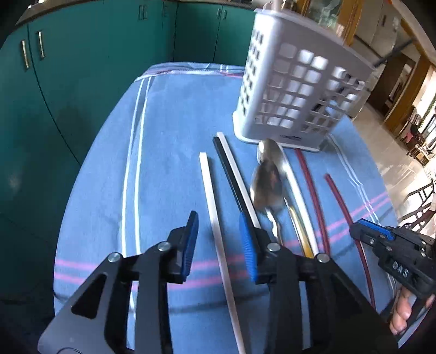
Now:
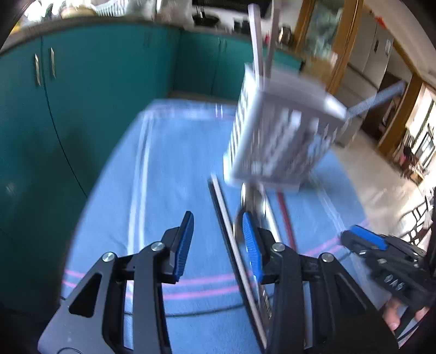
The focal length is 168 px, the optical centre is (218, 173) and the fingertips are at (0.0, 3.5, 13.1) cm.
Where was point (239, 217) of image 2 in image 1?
[258, 177]
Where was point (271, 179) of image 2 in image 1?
[289, 136]
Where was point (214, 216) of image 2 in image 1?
[224, 178]
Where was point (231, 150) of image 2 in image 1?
[242, 103]
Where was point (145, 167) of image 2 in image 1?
[140, 126]
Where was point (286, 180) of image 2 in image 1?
[307, 138]
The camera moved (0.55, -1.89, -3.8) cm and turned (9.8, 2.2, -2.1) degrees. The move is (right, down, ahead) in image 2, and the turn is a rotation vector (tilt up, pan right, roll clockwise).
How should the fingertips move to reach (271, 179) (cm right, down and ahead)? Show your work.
In image 1: (289, 136)
Lens distortion: too large to triangulate
Depth by eye ≈ 25.1 cm
Right of the camera ≈ 8.2 cm
Down from the camera ≈ 0.9 cm
From the fingertips = (right, down, depth) - fingertips = (8.2, 0.9, 25.1) - (0.0, 3.5, 13.1) = (8.2, -2.6, 12.0) cm
Would the fingertips close on that exact spot? no
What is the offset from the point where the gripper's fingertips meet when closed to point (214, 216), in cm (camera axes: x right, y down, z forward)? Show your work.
In image 1: (224, 178)
Lens distortion: small
With the camera's turn undone = (224, 178) rotated by (-9.8, -2.2, 2.1) degrees = (217, 207)
Shift in y = 207 - 216 = -9 px, too small to triangulate
Depth by eye ≈ 20.9 cm
Right of the camera ≈ -0.5 cm
Down from the camera ≈ 5.5 cm
From the fingertips = (right, down, depth) - fingertips = (-0.5, 5.5, 20.9) - (0.0, 3.5, 13.1) = (-0.5, 2.0, 7.8) cm
Would the fingertips close on that exact spot? no
